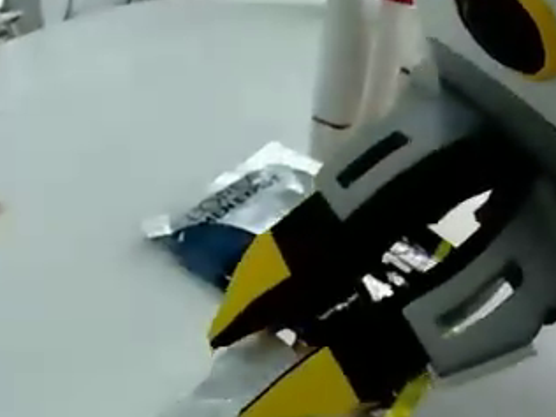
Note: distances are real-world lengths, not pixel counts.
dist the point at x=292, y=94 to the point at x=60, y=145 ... 22 cm
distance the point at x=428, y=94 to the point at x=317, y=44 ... 49 cm
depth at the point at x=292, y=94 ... 36 cm
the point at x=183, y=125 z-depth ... 29 cm
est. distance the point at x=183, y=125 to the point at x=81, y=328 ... 19 cm
